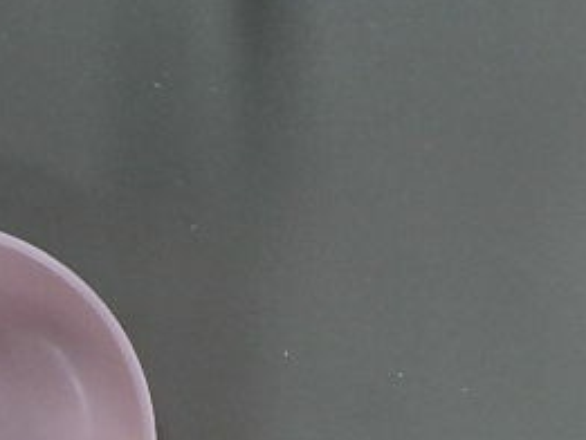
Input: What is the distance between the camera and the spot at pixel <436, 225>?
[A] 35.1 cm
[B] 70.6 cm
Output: [A]
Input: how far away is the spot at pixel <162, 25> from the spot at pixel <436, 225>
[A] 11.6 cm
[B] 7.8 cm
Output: [A]
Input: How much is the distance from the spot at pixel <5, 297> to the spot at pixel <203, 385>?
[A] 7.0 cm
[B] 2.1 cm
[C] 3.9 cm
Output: [A]
